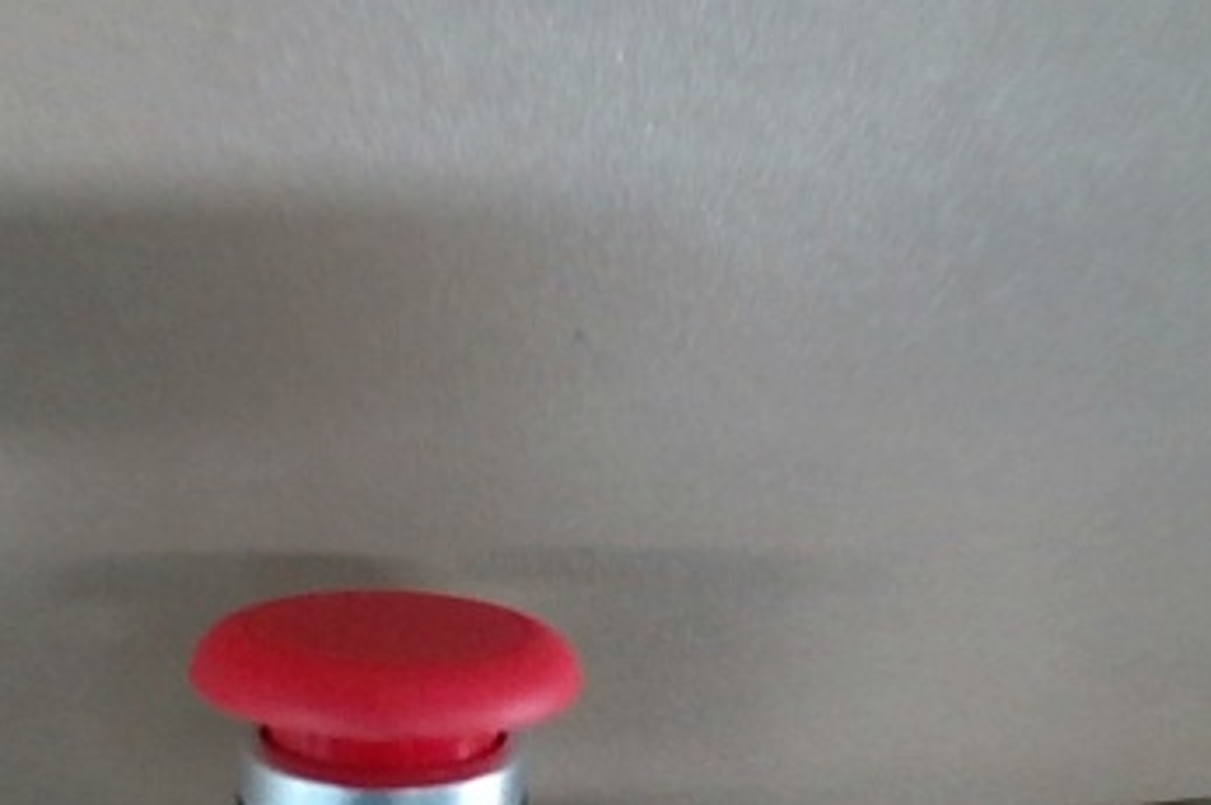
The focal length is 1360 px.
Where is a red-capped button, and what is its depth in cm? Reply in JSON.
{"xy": [379, 687], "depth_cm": 13.0}
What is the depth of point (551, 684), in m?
0.14
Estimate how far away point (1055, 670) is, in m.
0.18
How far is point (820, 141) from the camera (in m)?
0.17
